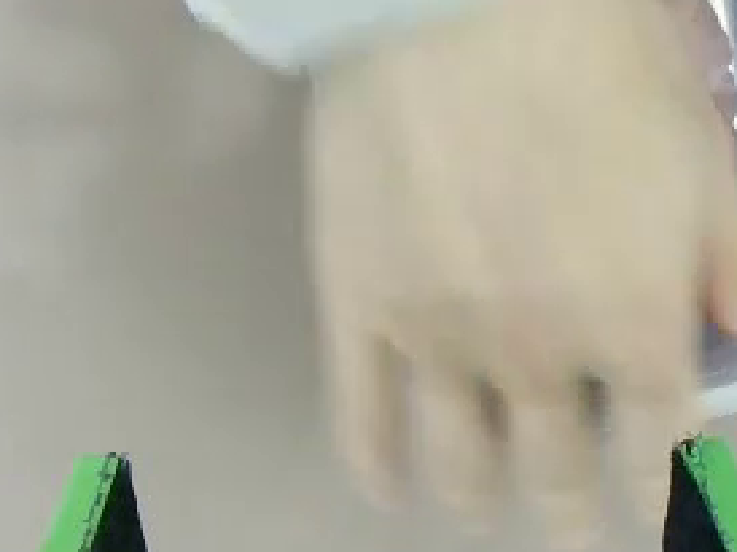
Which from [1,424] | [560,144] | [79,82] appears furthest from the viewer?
[1,424]

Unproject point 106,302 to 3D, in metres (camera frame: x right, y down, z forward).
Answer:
(-0.083, 0.009, 0.301)

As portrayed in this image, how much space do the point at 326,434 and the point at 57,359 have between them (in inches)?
3.56

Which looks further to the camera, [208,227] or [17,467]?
[17,467]

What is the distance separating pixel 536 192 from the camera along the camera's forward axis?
0.189 m

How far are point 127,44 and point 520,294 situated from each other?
5.94 inches

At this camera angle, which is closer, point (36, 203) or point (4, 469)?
point (36, 203)

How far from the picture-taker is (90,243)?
29.6cm

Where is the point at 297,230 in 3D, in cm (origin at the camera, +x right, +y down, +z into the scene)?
(-2.2, -1.4, 29.3)

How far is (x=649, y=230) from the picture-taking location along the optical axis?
0.628 feet

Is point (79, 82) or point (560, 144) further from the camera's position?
point (79, 82)

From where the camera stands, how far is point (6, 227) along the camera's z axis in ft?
0.972

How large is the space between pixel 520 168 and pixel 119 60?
0.481ft

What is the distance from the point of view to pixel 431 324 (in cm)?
20.6

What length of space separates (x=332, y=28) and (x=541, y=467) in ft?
0.358

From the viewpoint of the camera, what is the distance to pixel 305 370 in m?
0.304

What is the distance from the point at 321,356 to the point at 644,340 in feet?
0.420

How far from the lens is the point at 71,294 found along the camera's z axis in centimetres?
30.1

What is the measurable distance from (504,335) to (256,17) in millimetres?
82

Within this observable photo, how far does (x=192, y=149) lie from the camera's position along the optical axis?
0.288 meters

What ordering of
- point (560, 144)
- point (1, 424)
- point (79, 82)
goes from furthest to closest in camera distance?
point (1, 424)
point (79, 82)
point (560, 144)

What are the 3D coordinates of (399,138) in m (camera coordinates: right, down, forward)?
(0.006, -0.027, 0.190)

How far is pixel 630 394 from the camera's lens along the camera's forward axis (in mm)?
206
